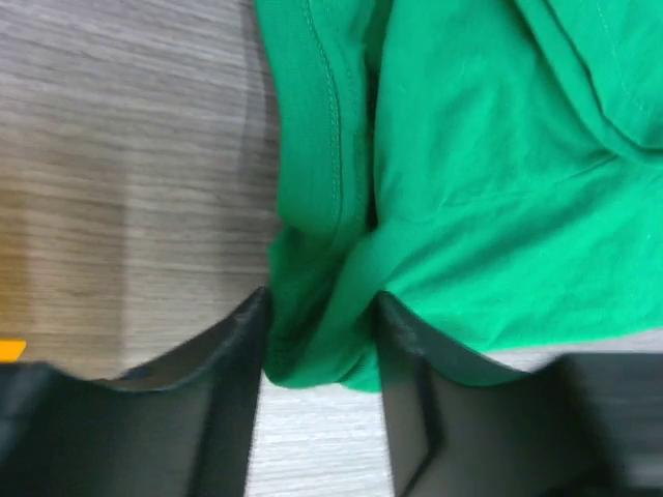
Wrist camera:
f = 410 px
Which object lies further away from the lens, the surface at (108,169) or the surface at (643,279)? surface at (643,279)
Guess how far the surface at (449,242) is from the lens. Answer in cm. Round it. Number only. 16
farther from camera: the surface at (305,78) than the surface at (602,319)? no
Can you tell how far the surface at (603,191) is from the camera in cm? Round it. Number only. 18
I'd like the distance from the camera to the surface at (468,266). Answer in cm. Round it. Number only. 17
